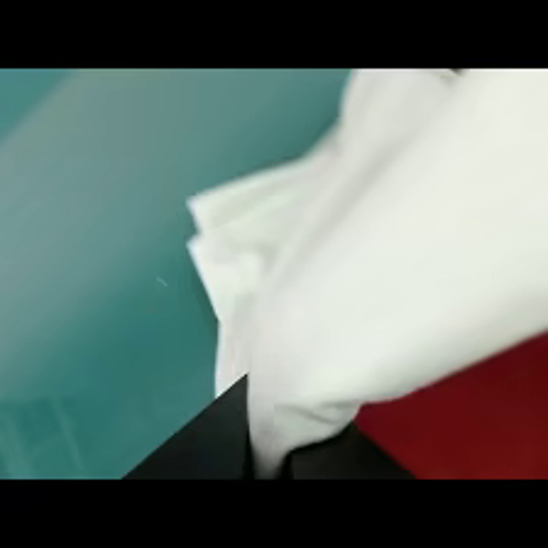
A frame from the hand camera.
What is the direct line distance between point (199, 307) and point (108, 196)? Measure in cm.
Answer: 13.8 centimeters
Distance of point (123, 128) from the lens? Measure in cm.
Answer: 50.7 centimeters
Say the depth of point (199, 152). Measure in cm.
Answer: 47.1 centimeters
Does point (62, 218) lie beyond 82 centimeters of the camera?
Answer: No
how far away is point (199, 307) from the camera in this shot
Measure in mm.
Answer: 452 millimeters
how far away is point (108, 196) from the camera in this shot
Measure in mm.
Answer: 501 millimeters
